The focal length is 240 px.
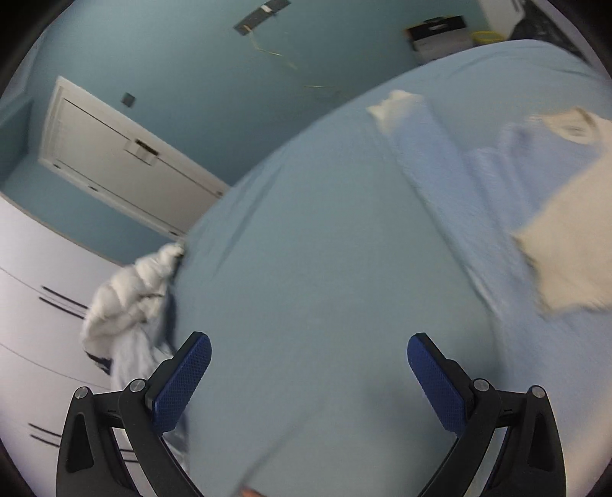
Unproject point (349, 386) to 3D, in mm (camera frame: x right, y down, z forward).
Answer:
(52, 158, 273)

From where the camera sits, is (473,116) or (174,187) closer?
(473,116)

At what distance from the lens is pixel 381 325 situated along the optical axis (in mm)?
284

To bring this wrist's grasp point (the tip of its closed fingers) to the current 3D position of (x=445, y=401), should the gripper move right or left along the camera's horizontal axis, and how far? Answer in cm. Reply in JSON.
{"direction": "right", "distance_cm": 5.5}

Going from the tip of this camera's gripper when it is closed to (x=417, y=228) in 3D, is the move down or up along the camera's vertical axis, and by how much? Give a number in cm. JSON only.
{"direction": "up", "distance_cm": 8.5}

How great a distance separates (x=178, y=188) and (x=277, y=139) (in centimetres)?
90.7

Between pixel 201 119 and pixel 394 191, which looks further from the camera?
pixel 201 119

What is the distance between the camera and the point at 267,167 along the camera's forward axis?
0.637 meters

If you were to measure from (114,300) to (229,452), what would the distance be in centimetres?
58.8

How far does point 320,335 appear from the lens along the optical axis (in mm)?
331

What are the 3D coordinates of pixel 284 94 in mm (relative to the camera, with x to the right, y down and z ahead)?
(-149, -1022, 1154)

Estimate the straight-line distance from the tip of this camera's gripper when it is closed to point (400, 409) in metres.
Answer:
0.197

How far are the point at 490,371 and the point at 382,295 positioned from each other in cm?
17.4

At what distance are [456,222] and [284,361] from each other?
12.81 inches

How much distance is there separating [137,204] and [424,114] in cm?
221.1

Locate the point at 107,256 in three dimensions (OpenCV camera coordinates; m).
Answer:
(-1.851, -0.064, 1.578)

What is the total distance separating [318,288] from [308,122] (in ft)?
4.460

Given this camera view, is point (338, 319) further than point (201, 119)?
No

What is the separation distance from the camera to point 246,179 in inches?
27.29

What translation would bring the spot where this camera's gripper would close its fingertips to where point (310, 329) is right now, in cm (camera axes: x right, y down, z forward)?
(0.3, 6.4, 21.4)

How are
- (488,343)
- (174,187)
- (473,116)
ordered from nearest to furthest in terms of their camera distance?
(488,343), (473,116), (174,187)

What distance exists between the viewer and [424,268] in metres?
0.277

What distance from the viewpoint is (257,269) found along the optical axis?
47.2 cm

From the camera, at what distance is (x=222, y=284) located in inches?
20.96

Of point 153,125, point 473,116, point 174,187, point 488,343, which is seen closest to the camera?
point 488,343

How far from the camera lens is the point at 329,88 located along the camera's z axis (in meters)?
1.144

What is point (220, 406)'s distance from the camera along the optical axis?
387 millimetres
